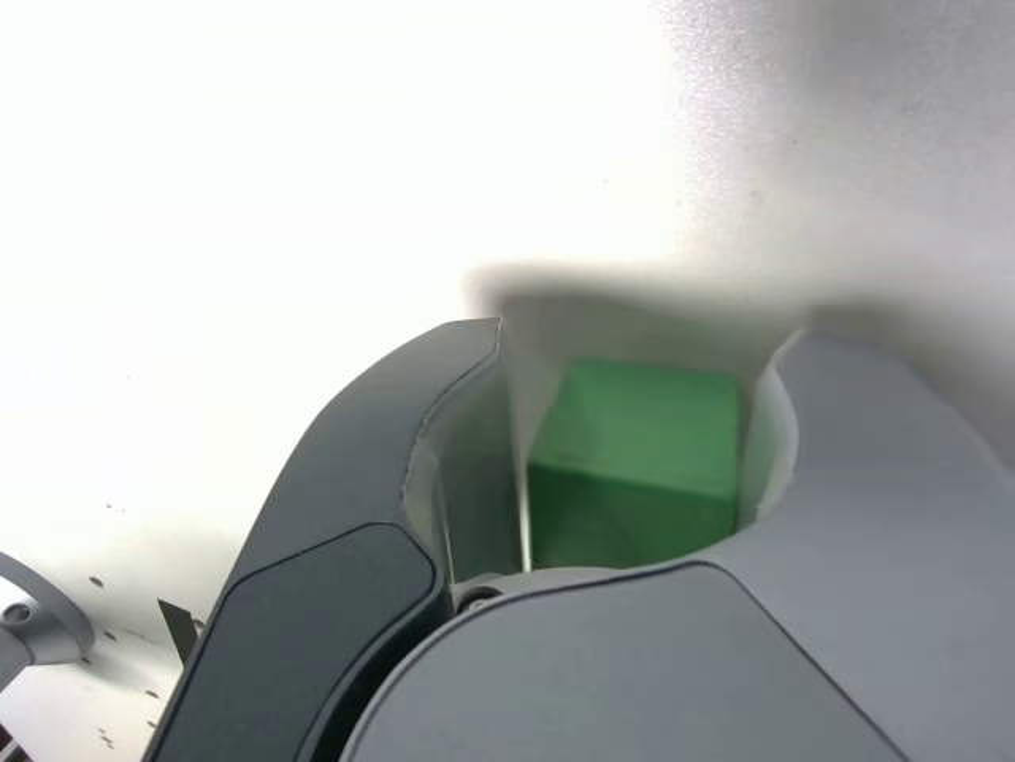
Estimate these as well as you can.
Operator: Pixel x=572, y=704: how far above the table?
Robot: 10.1 cm
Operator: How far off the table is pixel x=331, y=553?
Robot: 8.9 cm
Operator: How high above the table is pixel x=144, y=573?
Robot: 0.0 cm
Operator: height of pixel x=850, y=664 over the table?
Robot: 9.1 cm
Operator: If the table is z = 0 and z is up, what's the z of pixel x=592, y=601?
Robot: 9.0 cm
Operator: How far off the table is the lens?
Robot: 12.6 cm
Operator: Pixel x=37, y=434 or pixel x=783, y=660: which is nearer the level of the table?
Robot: pixel x=37, y=434
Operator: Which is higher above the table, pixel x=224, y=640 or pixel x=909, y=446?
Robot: pixel x=224, y=640
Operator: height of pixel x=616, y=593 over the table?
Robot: 8.9 cm
